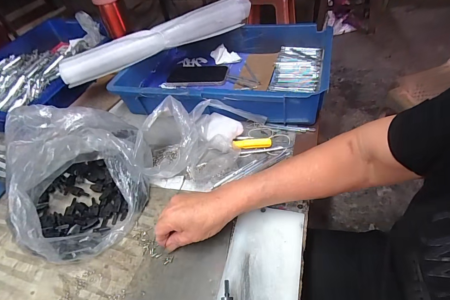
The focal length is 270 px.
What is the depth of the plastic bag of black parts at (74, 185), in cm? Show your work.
Edge pixels: (76, 107), (76, 261)
True size ≈ 23.5 cm
Apparent size = 261 − 107 = 154 px
Depth = focal length × true size / apparent size = 270 × 23.5 / 154 = 41.2 cm
